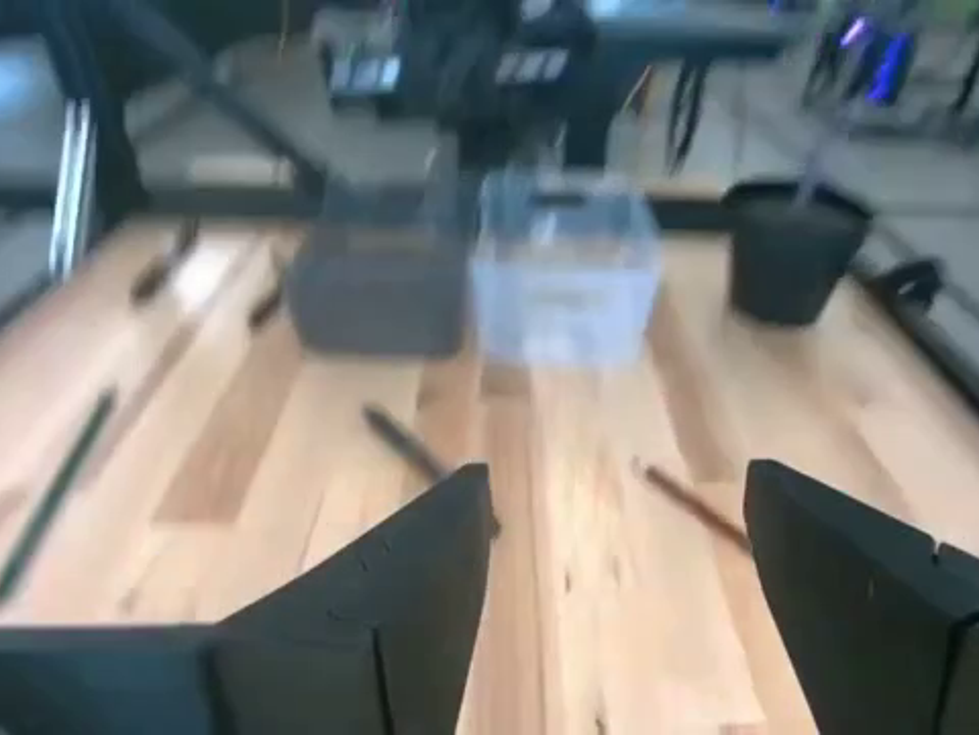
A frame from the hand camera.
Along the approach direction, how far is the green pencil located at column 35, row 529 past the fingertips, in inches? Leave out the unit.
7.4
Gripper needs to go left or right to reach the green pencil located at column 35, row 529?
left
